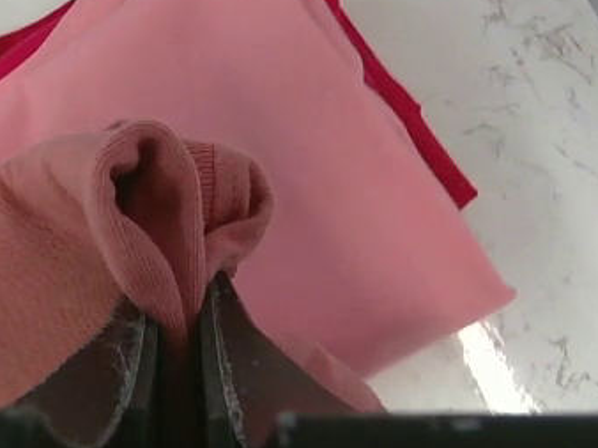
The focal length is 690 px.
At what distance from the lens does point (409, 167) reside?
0.291m

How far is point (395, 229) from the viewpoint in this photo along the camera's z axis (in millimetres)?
299

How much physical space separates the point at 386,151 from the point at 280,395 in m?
0.216

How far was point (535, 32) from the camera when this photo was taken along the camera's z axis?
1.170 ft

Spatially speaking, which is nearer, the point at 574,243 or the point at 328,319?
the point at 328,319

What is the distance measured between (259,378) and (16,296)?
0.311 ft

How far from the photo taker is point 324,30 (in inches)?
11.47

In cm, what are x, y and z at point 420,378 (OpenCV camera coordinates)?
(6.0, 7.7, 36.7)

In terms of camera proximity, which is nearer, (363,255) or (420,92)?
(363,255)

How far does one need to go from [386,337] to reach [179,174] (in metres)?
0.199

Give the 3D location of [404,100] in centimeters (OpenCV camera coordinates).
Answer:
(5.0, -6.1, 34.6)

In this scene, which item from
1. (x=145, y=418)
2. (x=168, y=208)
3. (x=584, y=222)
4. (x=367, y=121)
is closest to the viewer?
(x=145, y=418)

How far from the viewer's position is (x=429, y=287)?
1.005 ft

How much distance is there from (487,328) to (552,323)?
0.099 ft

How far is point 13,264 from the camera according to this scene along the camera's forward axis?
16.0 cm

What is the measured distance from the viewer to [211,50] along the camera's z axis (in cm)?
29.0

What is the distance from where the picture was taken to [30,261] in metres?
0.158

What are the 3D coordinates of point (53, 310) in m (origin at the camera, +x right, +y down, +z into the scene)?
(-0.057, 0.021, 0.157)

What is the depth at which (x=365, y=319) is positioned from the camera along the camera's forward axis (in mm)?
312

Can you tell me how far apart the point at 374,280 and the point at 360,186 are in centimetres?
4.2

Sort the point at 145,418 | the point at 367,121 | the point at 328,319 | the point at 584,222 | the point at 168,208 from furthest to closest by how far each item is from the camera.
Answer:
the point at 584,222 → the point at 328,319 → the point at 367,121 → the point at 168,208 → the point at 145,418

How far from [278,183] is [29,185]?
15.1cm

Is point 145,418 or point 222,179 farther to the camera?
point 222,179
